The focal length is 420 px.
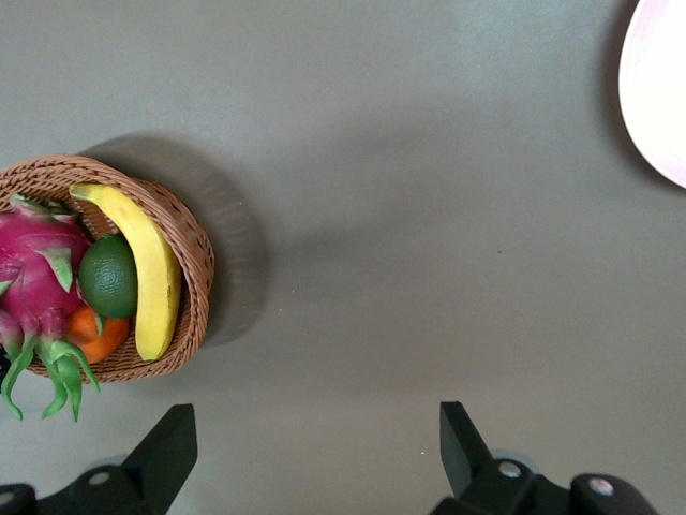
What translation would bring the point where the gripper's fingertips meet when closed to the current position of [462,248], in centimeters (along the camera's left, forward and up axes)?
(-11.6, 21.1, 7.0)

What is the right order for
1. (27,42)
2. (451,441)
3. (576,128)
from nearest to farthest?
(451,441), (576,128), (27,42)

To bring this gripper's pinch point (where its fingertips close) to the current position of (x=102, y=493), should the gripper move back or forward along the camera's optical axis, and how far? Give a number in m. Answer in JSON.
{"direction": "back", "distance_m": 0.066}

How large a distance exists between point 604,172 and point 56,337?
0.513 m

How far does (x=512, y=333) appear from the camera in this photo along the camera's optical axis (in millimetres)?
395

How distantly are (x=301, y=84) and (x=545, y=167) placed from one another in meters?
0.212

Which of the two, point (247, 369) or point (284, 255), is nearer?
point (284, 255)

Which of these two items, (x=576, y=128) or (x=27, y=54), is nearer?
(x=576, y=128)

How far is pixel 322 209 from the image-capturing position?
0.394 meters

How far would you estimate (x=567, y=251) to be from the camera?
35.2 centimetres

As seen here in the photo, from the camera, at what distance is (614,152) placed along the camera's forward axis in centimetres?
31.3

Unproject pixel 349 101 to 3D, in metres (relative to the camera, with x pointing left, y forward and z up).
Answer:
(-0.004, 0.348, 0.133)

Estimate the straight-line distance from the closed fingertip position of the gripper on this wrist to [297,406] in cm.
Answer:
36.8

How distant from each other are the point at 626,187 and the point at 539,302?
118mm

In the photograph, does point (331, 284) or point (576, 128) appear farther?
point (331, 284)

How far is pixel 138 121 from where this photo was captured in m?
0.405

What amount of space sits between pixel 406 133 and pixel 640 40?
16.6 centimetres

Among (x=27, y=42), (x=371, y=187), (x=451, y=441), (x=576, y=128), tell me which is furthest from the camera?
(x=27, y=42)

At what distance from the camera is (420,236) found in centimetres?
38.0

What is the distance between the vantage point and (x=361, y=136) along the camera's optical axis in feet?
1.172

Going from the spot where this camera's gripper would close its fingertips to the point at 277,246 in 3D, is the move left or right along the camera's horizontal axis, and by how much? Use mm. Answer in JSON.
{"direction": "left", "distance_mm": 59}

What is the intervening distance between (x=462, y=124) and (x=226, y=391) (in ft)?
1.374

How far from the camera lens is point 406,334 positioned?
426mm

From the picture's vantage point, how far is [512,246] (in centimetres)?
36.2

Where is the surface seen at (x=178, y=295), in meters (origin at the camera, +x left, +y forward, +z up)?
(0.173, 0.428, -0.038)

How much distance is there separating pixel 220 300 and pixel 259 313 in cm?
4.9

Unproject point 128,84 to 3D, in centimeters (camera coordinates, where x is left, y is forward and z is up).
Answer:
(20.8, 39.2, 16.7)
